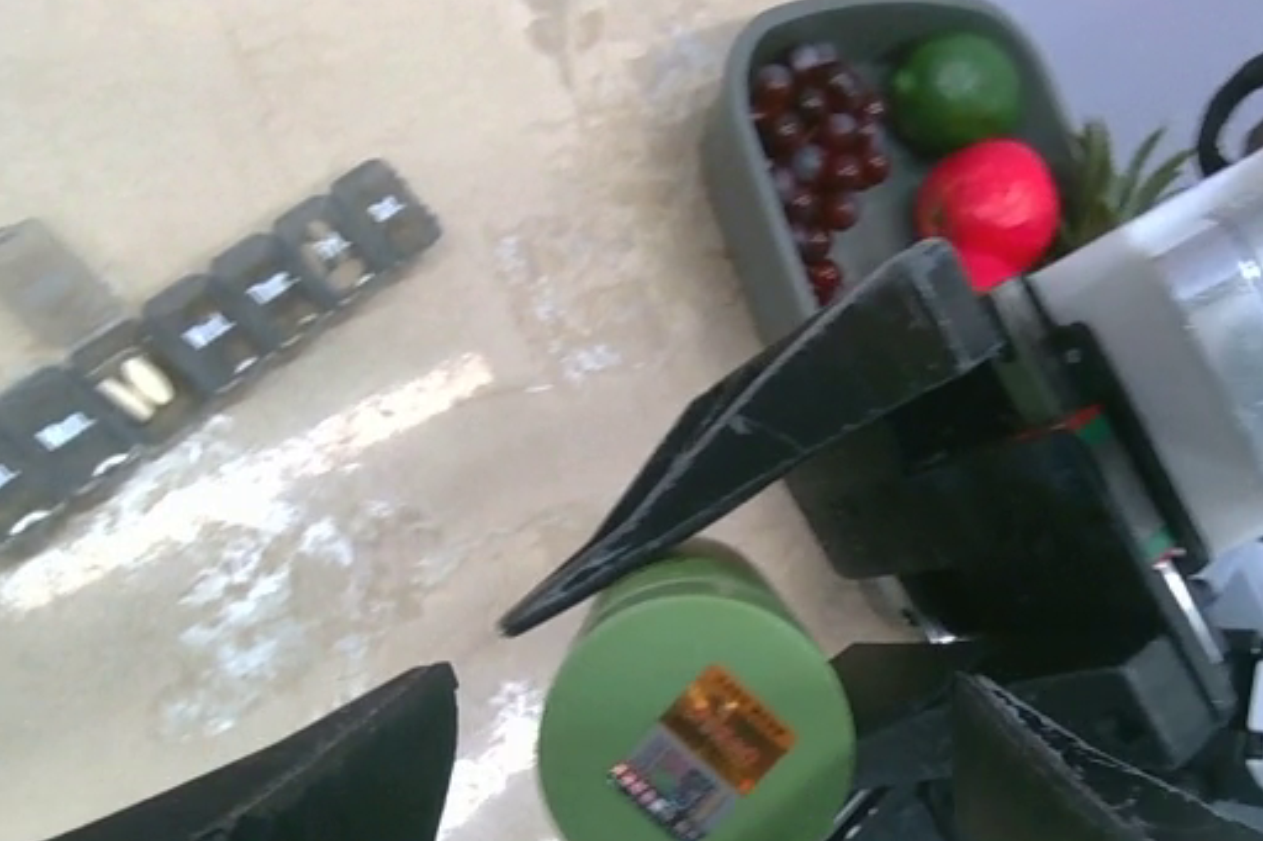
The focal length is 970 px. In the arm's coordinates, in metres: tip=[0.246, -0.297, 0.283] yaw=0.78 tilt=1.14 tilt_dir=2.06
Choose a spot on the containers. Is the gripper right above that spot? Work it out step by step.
Containers: pixel (193, 341)
Where the gripper would land: (697, 689)
Offset right in the image ≈ -0.071 m
Offset up in the image ≈ 0.130 m
Image right, in the arm's axes = (cos(yaw), sin(yaw)) = (cos(0.78), sin(0.78)) = (0.711, 0.703)
Image up, in the arm's axes = (-sin(yaw), cos(yaw)) = (-0.703, 0.711)
Move = offset right × image right + offset up × image up = -0.071 × (0.711, 0.703) + 0.130 × (-0.703, 0.711) = (-0.142, 0.043) m
Goal = tip + move = (0.246, -0.297) + (-0.142, 0.043) = (0.104, -0.254) m
Distance to move = √((-0.142)² + 0.043²) = 0.148 m
Lined up (within 0.02 m)? 0.148 ≥ 0.02, so no
